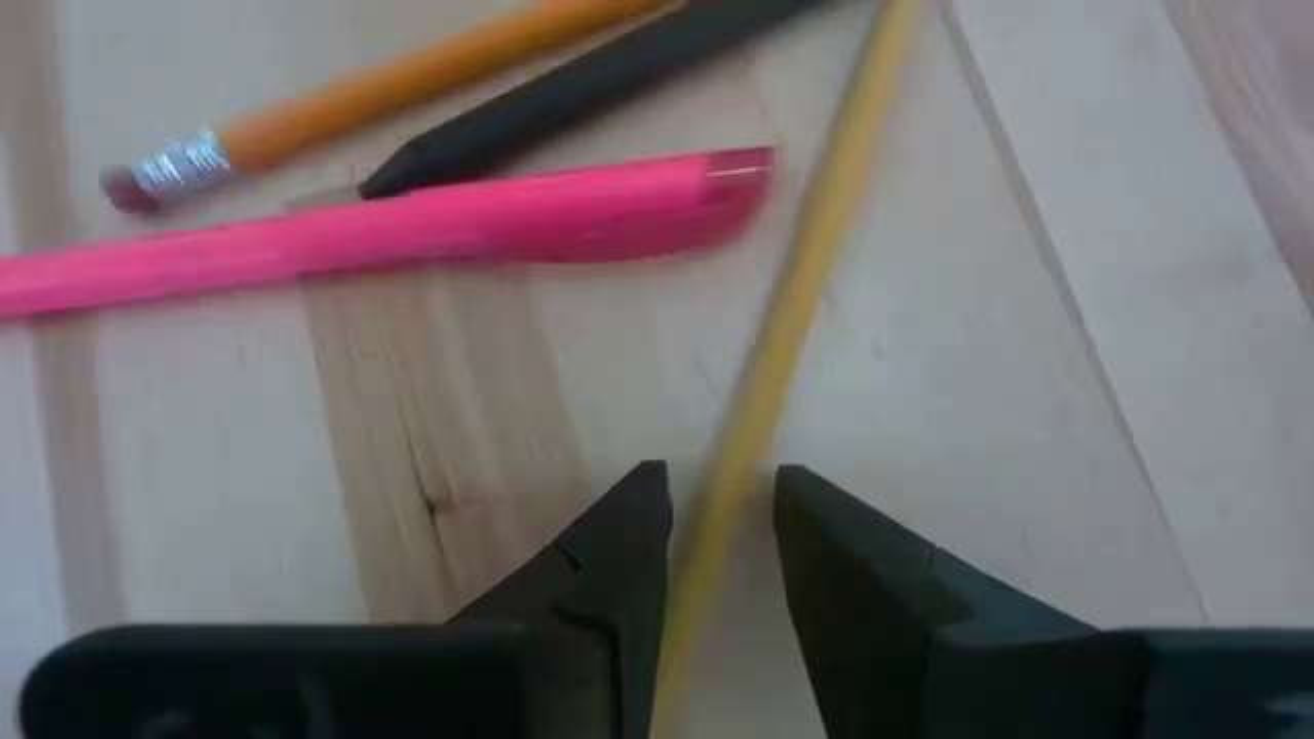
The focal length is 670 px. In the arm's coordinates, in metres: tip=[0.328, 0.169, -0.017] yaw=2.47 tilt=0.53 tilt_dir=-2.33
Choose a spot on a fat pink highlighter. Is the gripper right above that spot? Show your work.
Fat pink highlighter: pixel (393, 230)
Spot straight below the gripper: (722, 488)
Gap right in the image ≈ -0.052 m
Gap up in the image ≈ 0.039 m
Image right, in the arm's axes = (cos(yaw), sin(yaw)) = (cos(2.47), sin(2.47)) = (-0.783, 0.622)
Image up, in the arm's axes = (-sin(yaw), cos(yaw)) = (-0.622, -0.783)
Move = gap right * image right + gap up * image up = -0.052 * (-0.783, 0.622) + 0.039 * (-0.622, -0.783) = (0.016, -0.063) m
New position = tip + move = (0.328, 0.169) + (0.016, -0.063) = (0.344, 0.106) m
Length of the move = sqrt(0.016^2 + (-0.063)^2) = 0.065 m
Lined up (within 0.02 m)? 0.065 >= 0.02, so no
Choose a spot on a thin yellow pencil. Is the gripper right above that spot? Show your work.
Thin yellow pencil: pixel (791, 339)
Spot straight below the gripper: (722, 488)
Gap right in the image ≈ 0.012 m
Gap up in the image ≈ 0.025 m
Image right, in the arm's axes = (cos(yaw), sin(yaw)) = (cos(2.47), sin(2.47)) = (-0.783, 0.622)
Image up, in the arm's axes = (-sin(yaw), cos(yaw)) = (-0.622, -0.783)
Move = gap right * image right + gap up * image up = 0.012 * (-0.783, 0.622) + 0.025 * (-0.622, -0.783) = (-0.025, -0.012) m
New position = tip + move = (0.328, 0.169) + (-0.025, -0.012) = (0.303, 0.157) m
Length of the move = sqrt((-0.025)^2 + (-0.012)^2) = 0.028 m
Lined up (within 0.02 m)? 0.028 >= 0.02, so no
